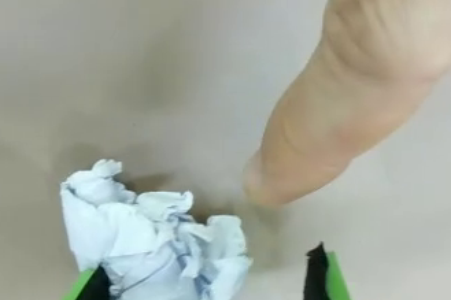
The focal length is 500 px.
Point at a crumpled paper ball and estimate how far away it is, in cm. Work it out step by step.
Location: (151, 251)
Opposite edges: (72, 250), (243, 230)
Apparent size = √((243 - 72)² + (250 - 230)²) = 172 px
True size ≈ 5.3 cm
Distance = focal length · true size / apparent size = 500 · 5.3 / 172 = 15.4 cm
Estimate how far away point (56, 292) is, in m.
0.159
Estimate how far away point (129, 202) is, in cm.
14.5
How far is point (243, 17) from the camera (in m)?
0.143
